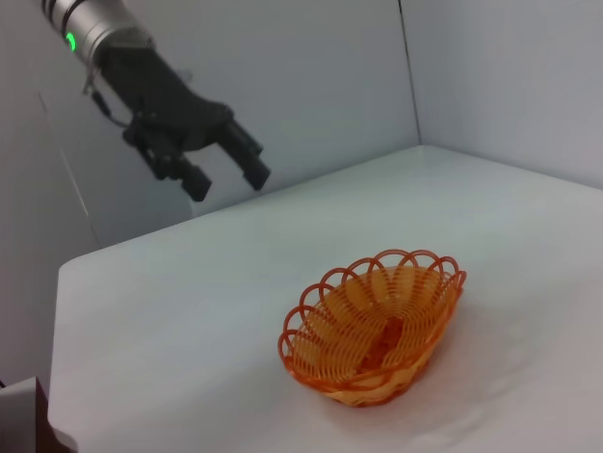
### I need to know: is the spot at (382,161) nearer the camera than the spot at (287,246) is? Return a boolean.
False

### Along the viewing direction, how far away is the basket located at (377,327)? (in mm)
494 millimetres

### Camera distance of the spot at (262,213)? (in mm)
851 millimetres

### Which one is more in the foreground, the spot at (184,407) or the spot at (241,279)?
The spot at (184,407)

